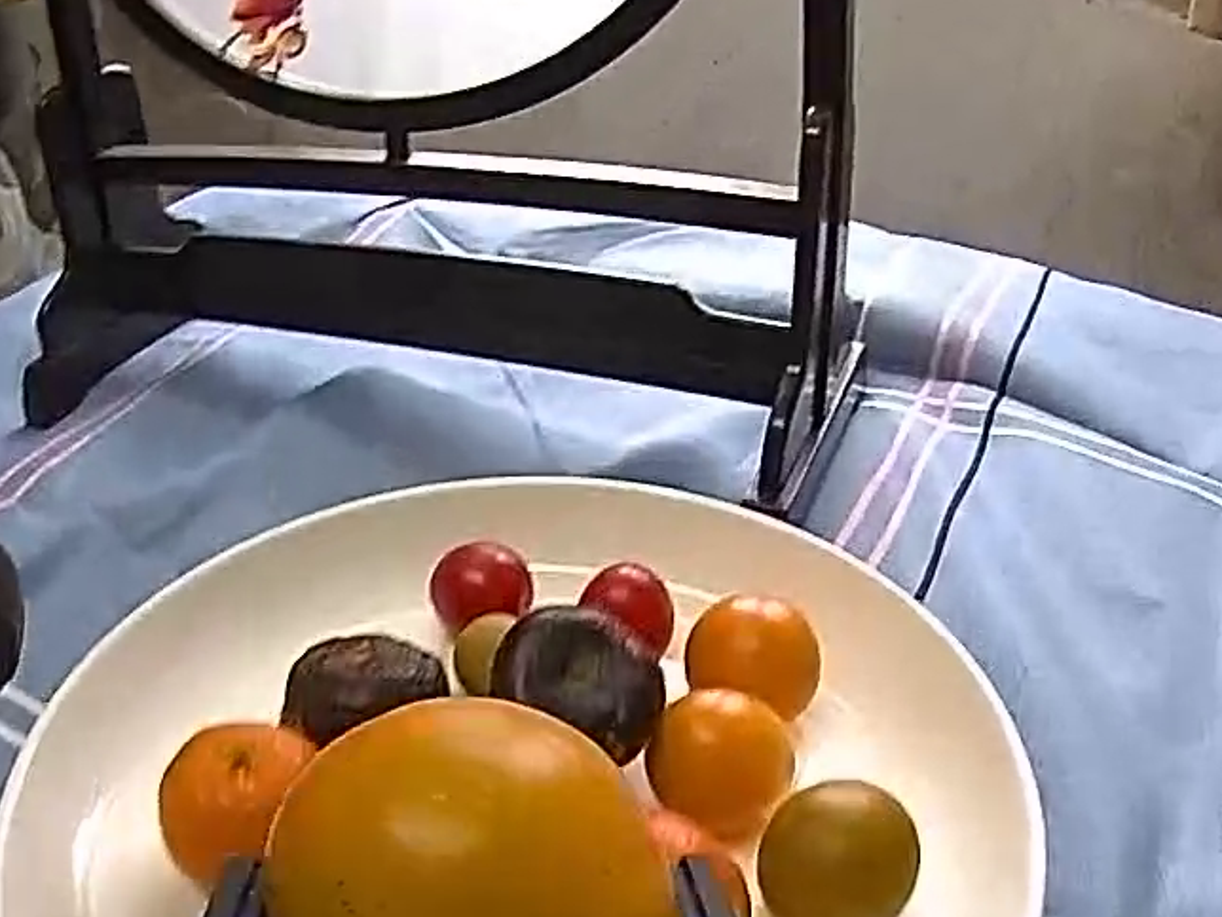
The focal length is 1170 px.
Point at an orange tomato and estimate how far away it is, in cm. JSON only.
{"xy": [230, 777], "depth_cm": 26.8}
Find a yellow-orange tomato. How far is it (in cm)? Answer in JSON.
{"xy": [756, 648], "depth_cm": 30.1}
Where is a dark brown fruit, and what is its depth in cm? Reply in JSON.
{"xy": [346, 682], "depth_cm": 30.9}
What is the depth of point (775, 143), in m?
1.046
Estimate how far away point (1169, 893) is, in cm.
26.1
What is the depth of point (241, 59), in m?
0.438
